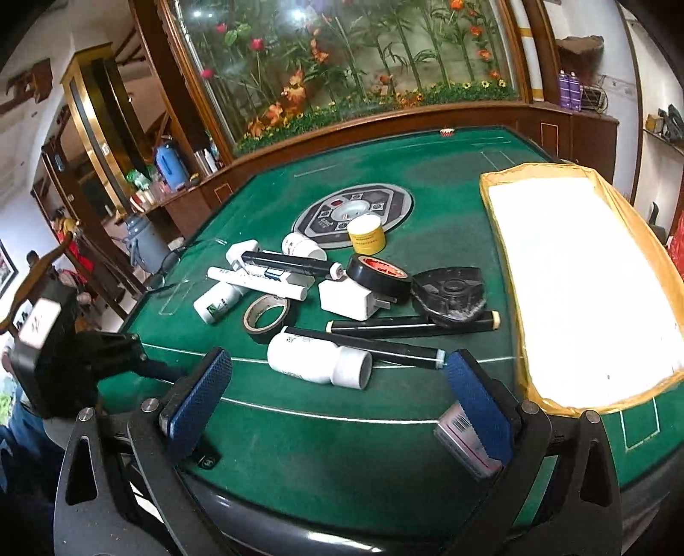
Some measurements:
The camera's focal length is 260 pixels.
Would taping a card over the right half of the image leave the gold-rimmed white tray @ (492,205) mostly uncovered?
no
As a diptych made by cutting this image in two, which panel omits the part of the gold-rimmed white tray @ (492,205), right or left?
left
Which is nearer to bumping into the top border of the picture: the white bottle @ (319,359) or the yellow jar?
the yellow jar
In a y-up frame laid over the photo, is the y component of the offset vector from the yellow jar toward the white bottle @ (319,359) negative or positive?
negative
